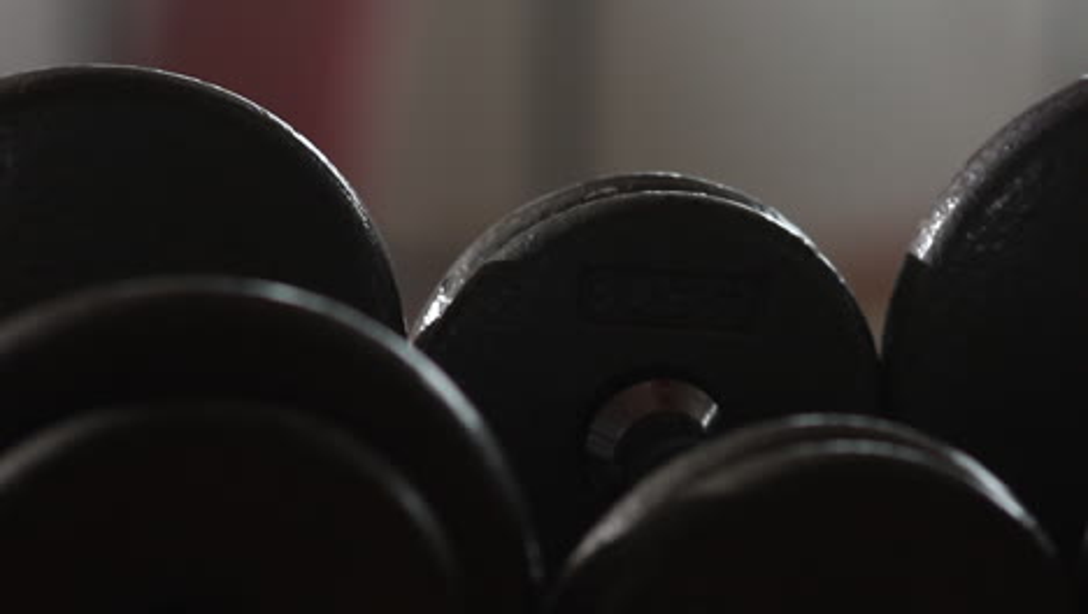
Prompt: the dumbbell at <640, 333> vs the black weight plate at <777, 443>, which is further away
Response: dumbbell

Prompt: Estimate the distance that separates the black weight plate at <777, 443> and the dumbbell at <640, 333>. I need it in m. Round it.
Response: 0.20

